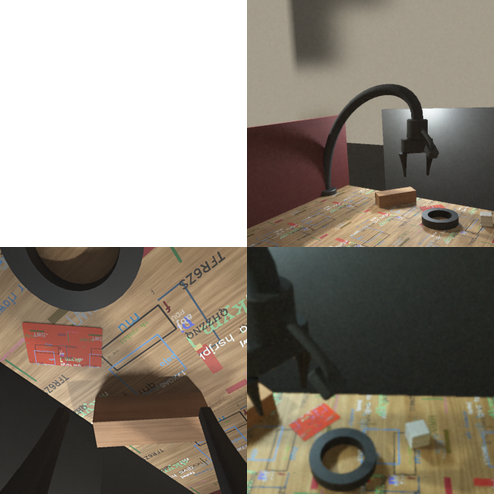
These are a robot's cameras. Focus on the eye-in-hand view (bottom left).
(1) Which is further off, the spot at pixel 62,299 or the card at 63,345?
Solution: It would be the card at 63,345.
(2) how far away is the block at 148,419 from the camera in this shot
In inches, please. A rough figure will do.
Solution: 11 inches.
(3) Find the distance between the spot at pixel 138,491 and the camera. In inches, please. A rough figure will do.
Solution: It's 79 inches away.
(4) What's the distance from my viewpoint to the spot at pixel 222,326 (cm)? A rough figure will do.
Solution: That's 25 centimetres.
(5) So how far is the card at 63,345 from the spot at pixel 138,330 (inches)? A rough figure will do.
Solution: Looks like 3 inches.
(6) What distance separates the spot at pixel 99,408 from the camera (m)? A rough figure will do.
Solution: About 0.29 metres from the camera.
